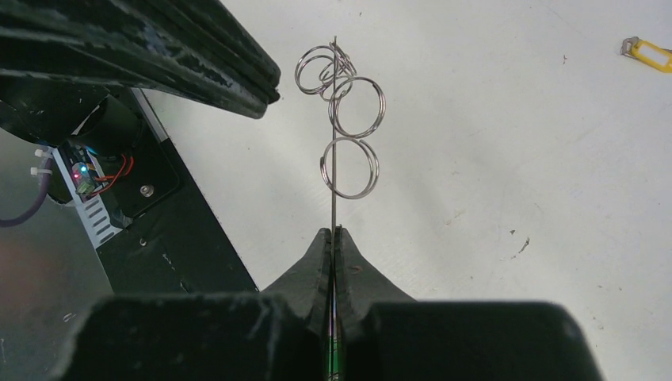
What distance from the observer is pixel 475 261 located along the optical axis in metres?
0.323

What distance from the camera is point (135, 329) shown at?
0.102 ft

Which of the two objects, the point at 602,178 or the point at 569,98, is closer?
the point at 602,178

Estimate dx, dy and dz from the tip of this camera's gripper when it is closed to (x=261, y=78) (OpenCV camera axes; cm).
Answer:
(-1.7, -4.5, -6.8)

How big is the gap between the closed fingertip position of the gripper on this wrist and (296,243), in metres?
0.201

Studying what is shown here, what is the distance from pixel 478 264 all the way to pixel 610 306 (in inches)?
4.61

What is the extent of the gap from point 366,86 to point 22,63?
1.121 ft

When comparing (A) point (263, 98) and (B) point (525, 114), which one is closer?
(A) point (263, 98)

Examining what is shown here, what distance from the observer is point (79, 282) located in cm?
35.5

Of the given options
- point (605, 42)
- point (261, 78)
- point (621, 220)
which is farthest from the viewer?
point (605, 42)

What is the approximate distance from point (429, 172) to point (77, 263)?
38.3 centimetres

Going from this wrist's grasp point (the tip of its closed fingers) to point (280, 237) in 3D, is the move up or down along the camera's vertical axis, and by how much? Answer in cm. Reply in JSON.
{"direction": "down", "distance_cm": 2.7}

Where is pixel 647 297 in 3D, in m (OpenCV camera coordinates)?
(0.275, 0.092, 0.301)

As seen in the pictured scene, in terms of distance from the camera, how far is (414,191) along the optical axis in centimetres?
34.7

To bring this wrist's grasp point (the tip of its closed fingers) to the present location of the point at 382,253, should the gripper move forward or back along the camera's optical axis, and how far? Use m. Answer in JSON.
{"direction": "forward", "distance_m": 0.184}

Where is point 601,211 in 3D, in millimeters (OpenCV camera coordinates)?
(254, 17, 324)

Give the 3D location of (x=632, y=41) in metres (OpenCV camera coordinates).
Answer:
(0.320, -0.164, 0.367)

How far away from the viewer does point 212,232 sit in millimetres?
356

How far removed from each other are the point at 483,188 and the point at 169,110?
361mm

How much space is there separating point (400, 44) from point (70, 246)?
432mm

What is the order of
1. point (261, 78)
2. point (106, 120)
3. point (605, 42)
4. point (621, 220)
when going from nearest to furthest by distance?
point (261, 78) < point (621, 220) < point (106, 120) < point (605, 42)

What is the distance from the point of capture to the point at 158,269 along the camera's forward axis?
0.349 m

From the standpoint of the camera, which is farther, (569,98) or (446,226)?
(569,98)

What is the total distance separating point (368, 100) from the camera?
1.251 feet

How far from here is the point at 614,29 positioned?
1.237ft

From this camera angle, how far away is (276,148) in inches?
14.76

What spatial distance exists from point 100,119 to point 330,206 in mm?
252
